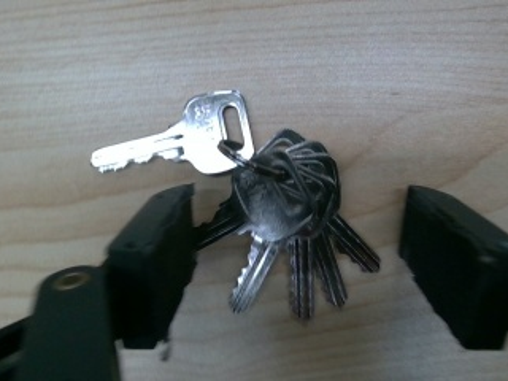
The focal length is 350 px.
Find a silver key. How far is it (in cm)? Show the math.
Location: (188, 142)
Edges: (91, 157), (249, 126)
Size in pixels = √((249 - 91)² + (157 - 126)²) = 161 px
Real size ≈ 5.0 cm
Depth = focal length × real size / size in pixels = 350 × 5.0 / 161 = 10.9 cm
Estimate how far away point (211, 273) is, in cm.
10.9
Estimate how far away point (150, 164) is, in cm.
10.7
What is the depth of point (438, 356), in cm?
10.8
